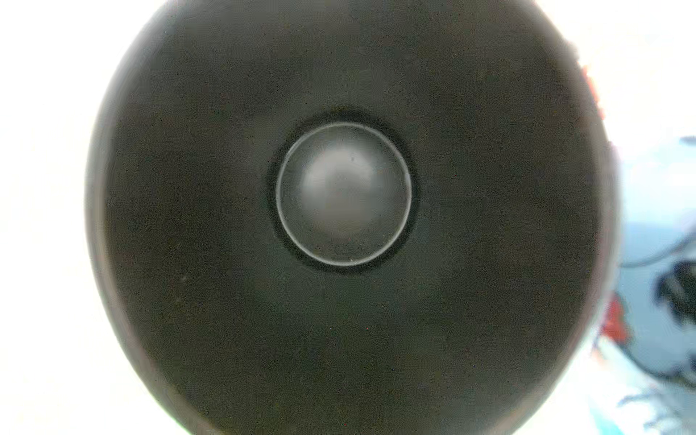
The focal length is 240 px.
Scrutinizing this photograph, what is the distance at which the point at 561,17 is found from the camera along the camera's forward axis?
0.119 m

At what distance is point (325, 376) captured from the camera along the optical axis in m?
0.071

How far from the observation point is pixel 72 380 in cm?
15.5

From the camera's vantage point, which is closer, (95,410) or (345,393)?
(345,393)

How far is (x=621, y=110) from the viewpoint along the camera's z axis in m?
0.125

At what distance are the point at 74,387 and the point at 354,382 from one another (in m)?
0.203

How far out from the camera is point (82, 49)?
0.424 feet

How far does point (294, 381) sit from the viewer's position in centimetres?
7.1

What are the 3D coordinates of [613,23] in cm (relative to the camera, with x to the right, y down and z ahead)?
(13.4, -8.5, 11.9)

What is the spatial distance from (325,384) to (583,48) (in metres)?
0.182

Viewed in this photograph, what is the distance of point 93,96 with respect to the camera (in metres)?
0.132

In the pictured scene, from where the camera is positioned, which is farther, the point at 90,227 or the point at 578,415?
the point at 578,415

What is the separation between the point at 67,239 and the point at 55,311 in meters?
0.045

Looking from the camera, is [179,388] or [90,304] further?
[90,304]

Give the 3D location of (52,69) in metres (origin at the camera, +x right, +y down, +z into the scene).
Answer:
(-0.154, -0.070, 0.131)

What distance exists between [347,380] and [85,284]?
0.568 ft

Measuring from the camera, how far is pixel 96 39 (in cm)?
12.9

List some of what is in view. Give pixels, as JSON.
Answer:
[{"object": "black mug", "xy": [343, 196]}]
